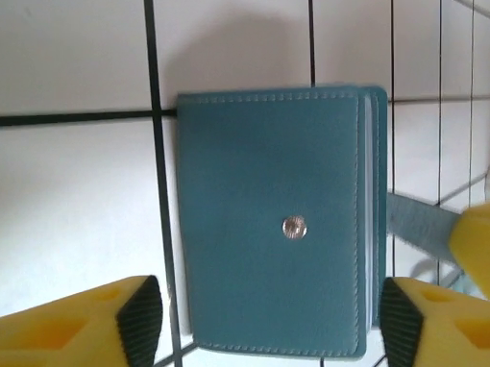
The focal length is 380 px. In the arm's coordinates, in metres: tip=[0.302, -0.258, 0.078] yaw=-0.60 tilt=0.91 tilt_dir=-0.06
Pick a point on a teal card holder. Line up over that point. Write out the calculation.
Teal card holder: at (282, 167)
Spot straight below the gripper: (132, 243)
Error right in the image ≈ 0.040 m
Error up in the image ≈ 0.027 m
Image right, in the arm's axes = (cos(yaw), sin(yaw)) = (cos(-0.60), sin(-0.60)) = (0.825, -0.565)
Image up, in the arm's axes = (-sin(yaw), cos(yaw)) = (0.565, 0.825)
Move = error right * image right + error up * image up = 0.040 * (0.825, -0.565) + 0.027 * (0.565, 0.825) = (0.048, 0.000) m
New position = tip + move = (0.302, -0.258) + (0.048, 0.000) = (0.350, -0.258) m
Distance to move = sqrt(0.048^2 + 0.000^2) = 0.048 m
Lined up to begin with (within 0.02 m)? 0.048 >= 0.02, so no
